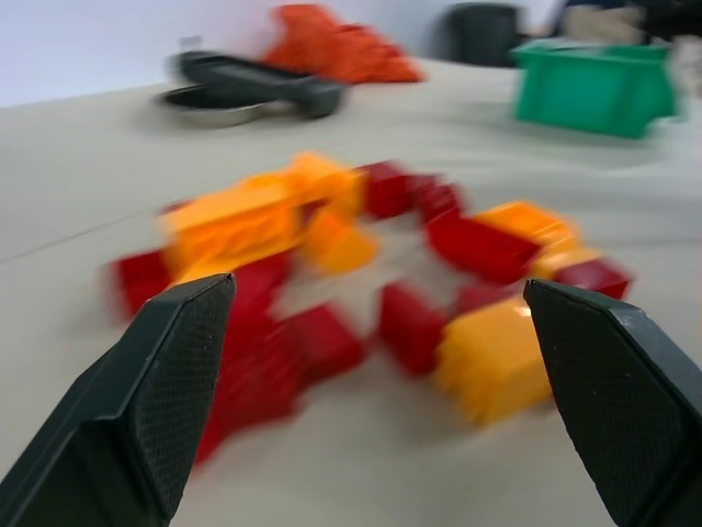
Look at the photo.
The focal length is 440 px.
nearest pick (the surface at column 573, row 359, the surface at column 350, row 45) ... the surface at column 573, row 359
the surface at column 388, row 344 depth (from camera) ... 19.5cm
farther object (the surface at column 178, row 361 | the surface at column 417, row 301) ... the surface at column 417, row 301
measured depth of the surface at column 445, row 422 ... 16.8cm
Euclidean the surface at column 573, row 359–the surface at column 133, row 365 ... 7.7cm
viewer distance to the surface at column 133, row 365 ... 6.2cm
direct distance the surface at column 178, row 361–the surface at column 417, row 301 ... 12.7cm
